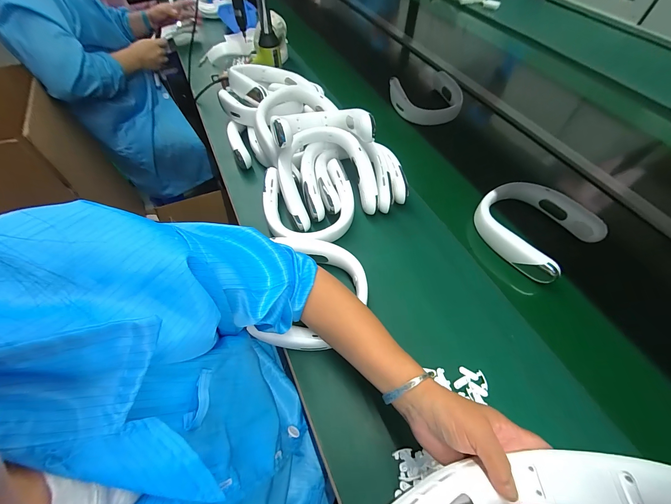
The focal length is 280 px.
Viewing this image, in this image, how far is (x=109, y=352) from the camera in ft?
0.523

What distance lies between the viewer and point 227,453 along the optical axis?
0.800 ft

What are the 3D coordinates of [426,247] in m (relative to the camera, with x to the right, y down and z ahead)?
(0.190, -0.009, 0.593)

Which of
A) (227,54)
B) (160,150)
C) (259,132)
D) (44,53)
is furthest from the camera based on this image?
(160,150)

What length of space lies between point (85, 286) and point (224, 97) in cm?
68.0

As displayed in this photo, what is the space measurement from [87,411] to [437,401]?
0.914 feet

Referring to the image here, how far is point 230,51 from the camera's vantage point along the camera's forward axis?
3.195ft

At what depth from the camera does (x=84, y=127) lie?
923 millimetres

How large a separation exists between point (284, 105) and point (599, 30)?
1485 mm

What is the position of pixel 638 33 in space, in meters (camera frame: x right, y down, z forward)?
(1.214, -0.872, 1.136)

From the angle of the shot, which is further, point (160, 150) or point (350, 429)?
point (160, 150)

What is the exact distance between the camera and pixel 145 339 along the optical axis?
167 millimetres

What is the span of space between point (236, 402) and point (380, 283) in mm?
407

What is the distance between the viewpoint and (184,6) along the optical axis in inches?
42.91

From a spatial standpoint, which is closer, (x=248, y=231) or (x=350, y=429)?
(x=248, y=231)

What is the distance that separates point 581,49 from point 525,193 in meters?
1.209

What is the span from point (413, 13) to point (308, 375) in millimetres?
2340

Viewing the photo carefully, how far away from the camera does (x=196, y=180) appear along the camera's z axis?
1.197m

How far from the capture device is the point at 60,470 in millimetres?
144

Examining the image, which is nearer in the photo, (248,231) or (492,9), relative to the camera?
(248,231)

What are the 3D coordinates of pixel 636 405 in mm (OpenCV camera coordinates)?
(480, 244, 453)

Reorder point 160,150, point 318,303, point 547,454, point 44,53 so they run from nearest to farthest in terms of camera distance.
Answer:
point 547,454
point 318,303
point 44,53
point 160,150

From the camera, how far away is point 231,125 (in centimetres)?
72.4
